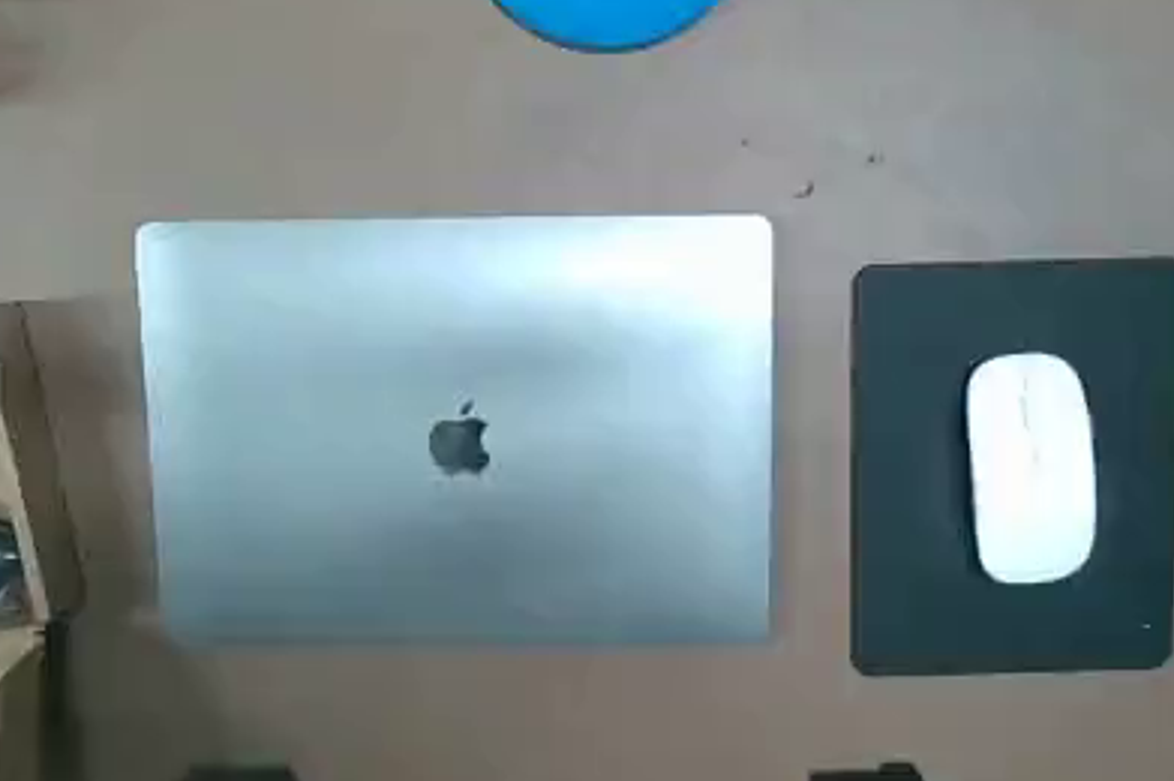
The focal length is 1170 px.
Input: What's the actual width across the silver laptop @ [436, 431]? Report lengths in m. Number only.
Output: 0.208
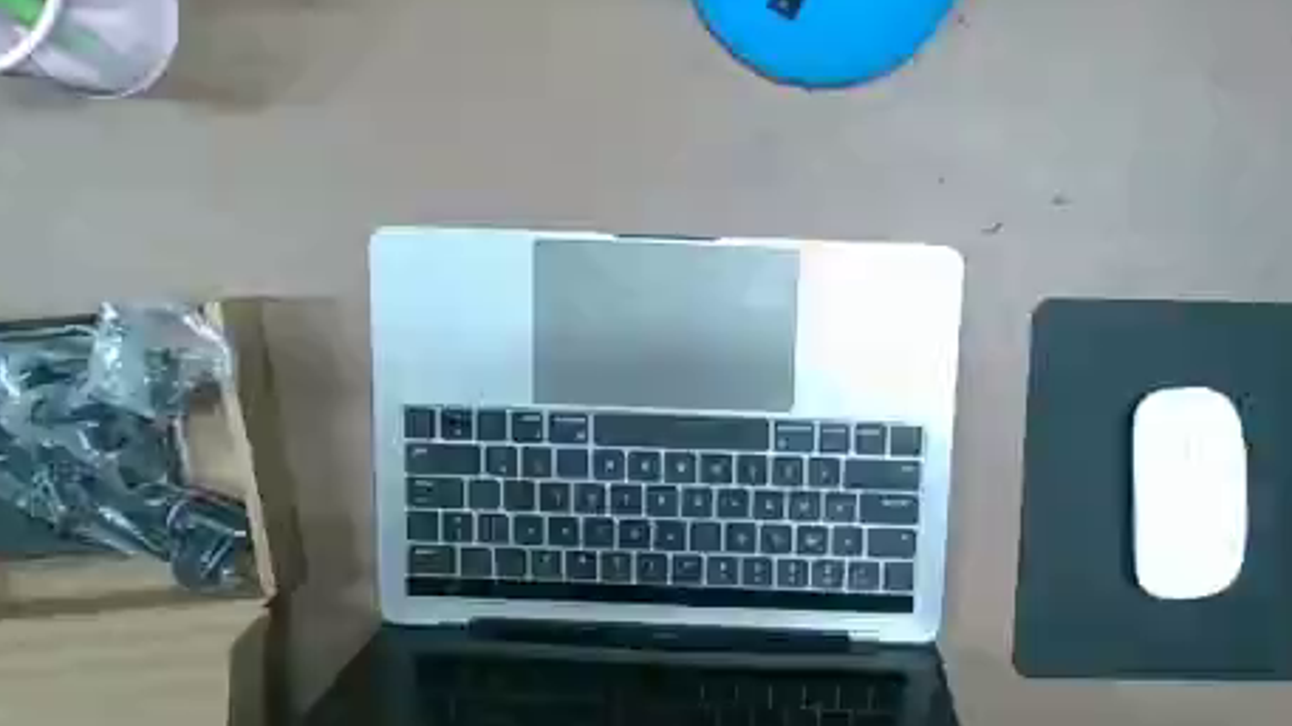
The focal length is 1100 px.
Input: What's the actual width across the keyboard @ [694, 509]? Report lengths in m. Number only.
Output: 0.101
